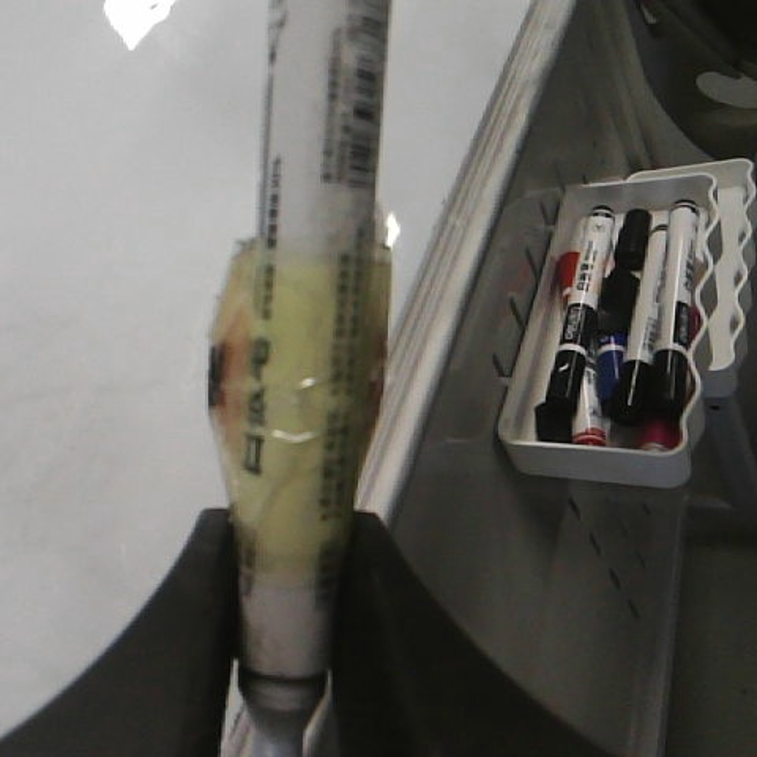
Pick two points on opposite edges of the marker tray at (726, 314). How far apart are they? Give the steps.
Physical span ≈ 12.2 cm
Edge pixels: (538, 289), (743, 346)
Span in the image = √((743 - 538)² + (346 - 289)²) = 213 px
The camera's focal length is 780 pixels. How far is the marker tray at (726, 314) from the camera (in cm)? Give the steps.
Distance = focal length · physical span / span in the image = 780 · 12.2 / 213 = 44.7 cm
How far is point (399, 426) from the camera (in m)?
0.229
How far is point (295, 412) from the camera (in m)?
0.093
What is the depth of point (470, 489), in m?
0.375
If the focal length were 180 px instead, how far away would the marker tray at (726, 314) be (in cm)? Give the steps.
Distance = focal length · physical span / span in the image = 180 · 12.2 / 213 = 10.3 cm
